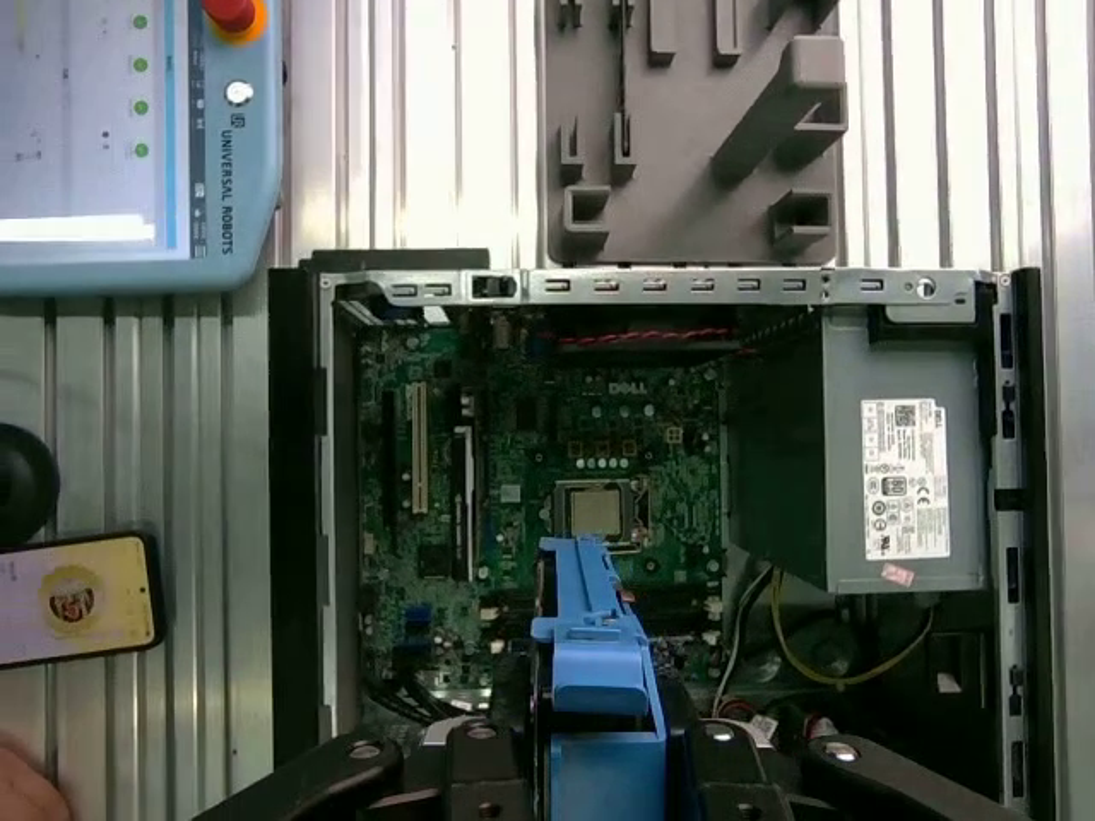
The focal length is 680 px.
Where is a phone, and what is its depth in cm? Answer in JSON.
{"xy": [77, 597], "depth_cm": 44.4}
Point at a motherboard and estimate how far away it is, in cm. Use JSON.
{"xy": [500, 443], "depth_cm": 45.7}
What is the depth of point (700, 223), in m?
0.48
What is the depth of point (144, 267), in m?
0.43
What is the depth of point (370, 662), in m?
0.45
